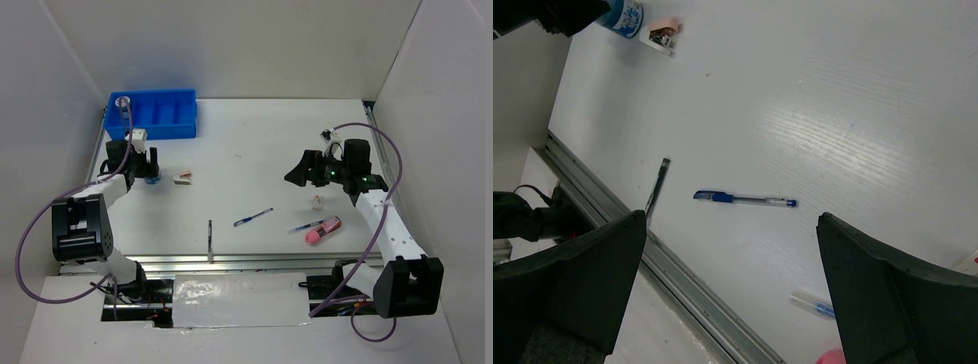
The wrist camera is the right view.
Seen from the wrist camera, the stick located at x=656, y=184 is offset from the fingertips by 0.127 m to the left.
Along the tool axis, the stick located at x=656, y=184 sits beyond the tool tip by 0.205 m.
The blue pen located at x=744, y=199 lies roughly 0.211 m from the fingertips.
